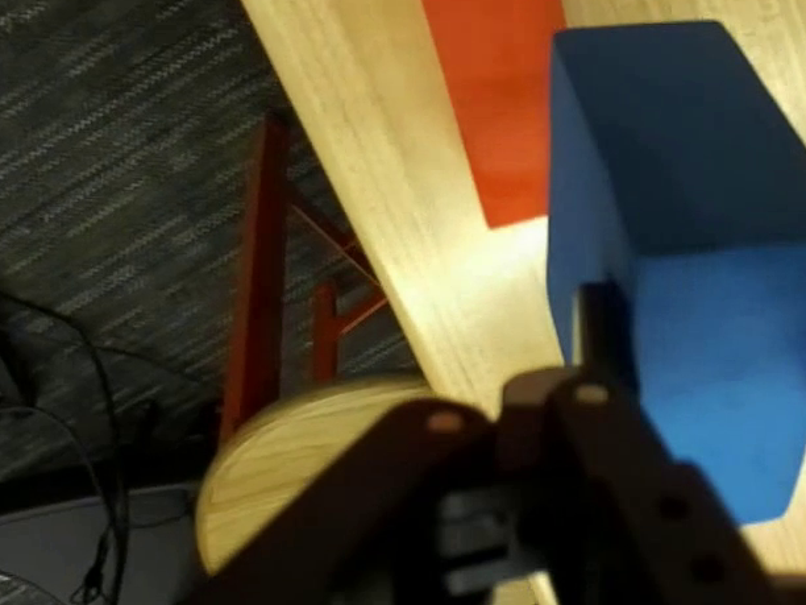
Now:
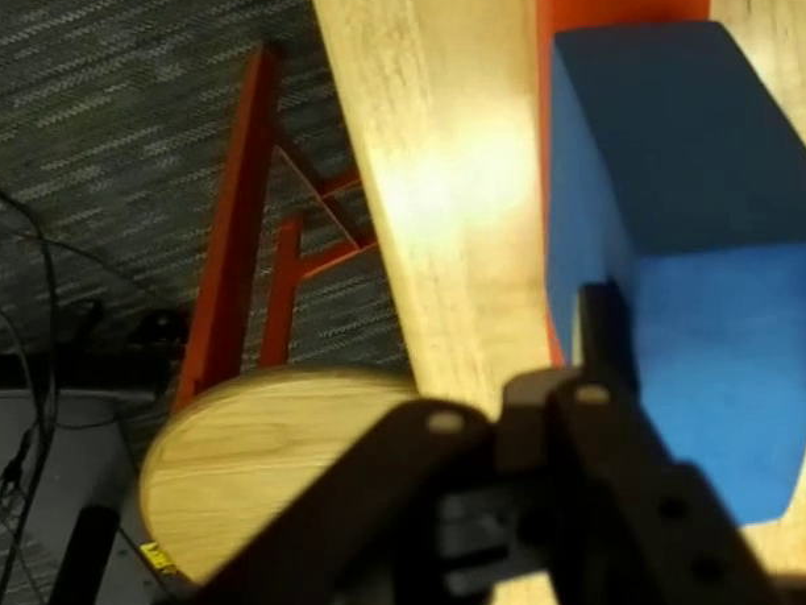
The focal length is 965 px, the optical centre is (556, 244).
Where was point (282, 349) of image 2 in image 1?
hidden
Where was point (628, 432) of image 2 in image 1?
on the gripper
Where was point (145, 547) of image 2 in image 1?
out of view
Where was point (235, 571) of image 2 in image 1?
on the gripper
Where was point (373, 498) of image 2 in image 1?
on the gripper
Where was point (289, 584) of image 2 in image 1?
on the gripper
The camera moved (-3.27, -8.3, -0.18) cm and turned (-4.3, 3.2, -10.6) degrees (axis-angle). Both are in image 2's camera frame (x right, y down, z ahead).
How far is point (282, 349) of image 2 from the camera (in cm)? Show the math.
In image 1: hidden, so can't triangulate
Depth by eye ≈ 126.4 cm
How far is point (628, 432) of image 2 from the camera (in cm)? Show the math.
In image 1: it moves with the camera, so can't triangulate
Depth by eye ≈ 11.6 cm
